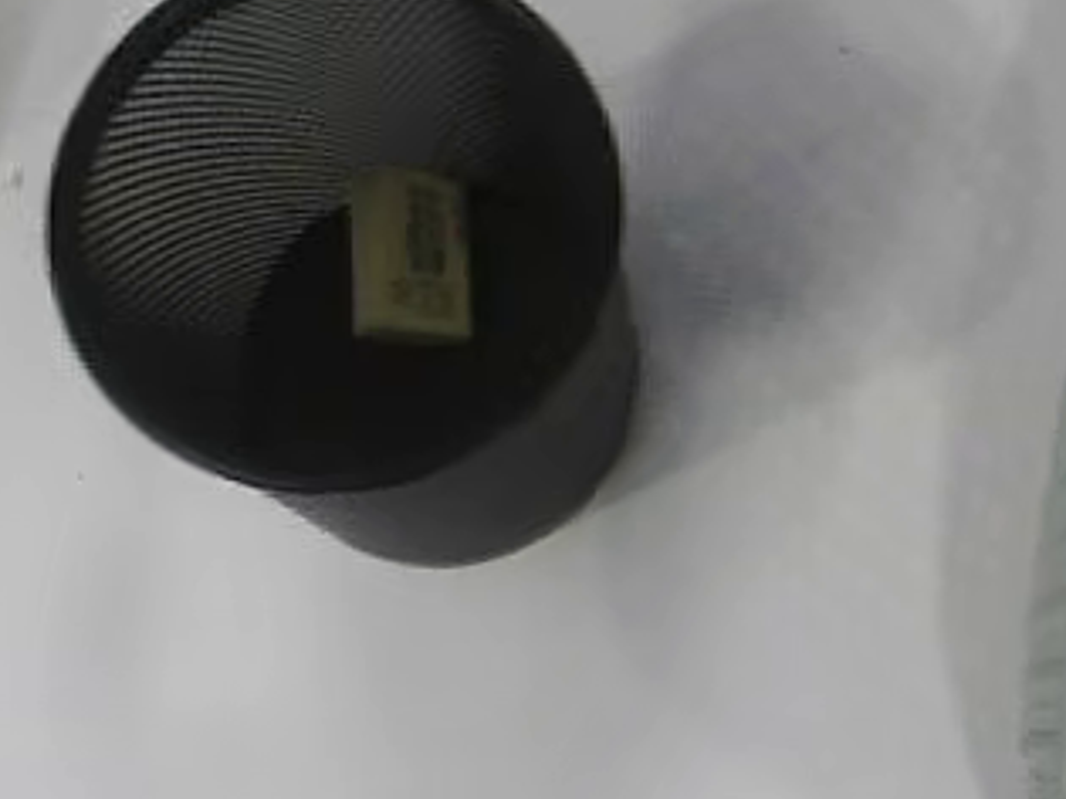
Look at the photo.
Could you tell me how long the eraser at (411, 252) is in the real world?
~3 cm
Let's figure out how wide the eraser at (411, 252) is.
~2 cm
